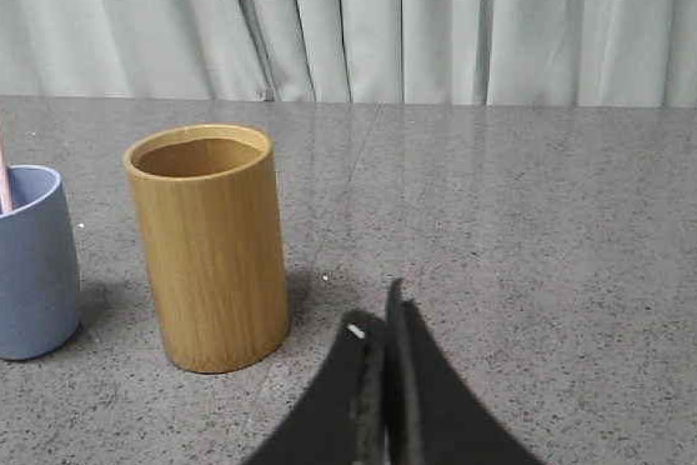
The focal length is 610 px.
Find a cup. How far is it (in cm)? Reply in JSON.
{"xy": [204, 189], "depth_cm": 31.8}
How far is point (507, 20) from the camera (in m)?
0.748
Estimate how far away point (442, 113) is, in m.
0.777
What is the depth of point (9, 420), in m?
0.343
